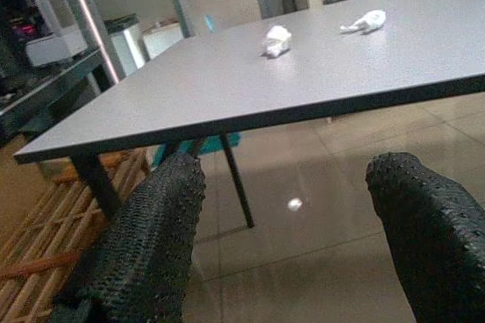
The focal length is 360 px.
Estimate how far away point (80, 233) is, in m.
0.721
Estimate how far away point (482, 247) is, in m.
0.060
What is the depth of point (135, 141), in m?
0.422
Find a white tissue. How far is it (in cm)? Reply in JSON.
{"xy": [372, 22], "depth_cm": 57.7}
